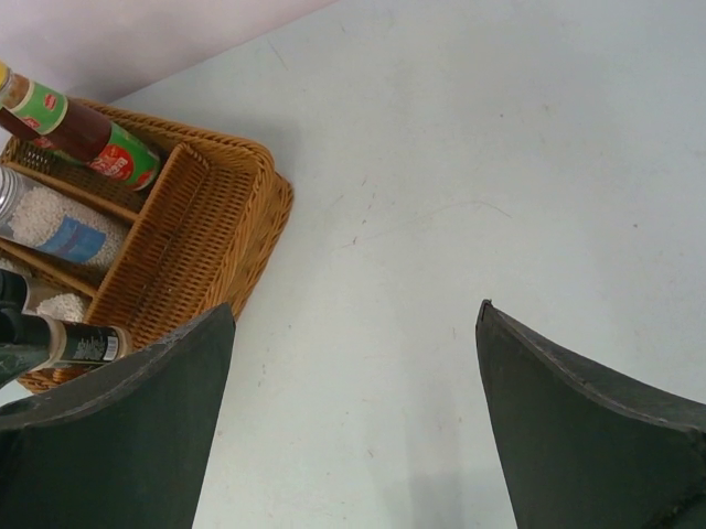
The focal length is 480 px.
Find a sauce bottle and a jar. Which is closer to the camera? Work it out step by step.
Sauce bottle: pixel (79, 129), depth ≈ 44.7 cm
Jar: pixel (4, 204), depth ≈ 40.1 cm
Compare the depths: 40.1 < 44.7
Answer: jar
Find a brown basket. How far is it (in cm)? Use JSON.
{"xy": [209, 219], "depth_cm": 50.6}
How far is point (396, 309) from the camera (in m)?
0.408
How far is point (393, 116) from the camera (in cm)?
47.3
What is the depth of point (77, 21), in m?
0.539
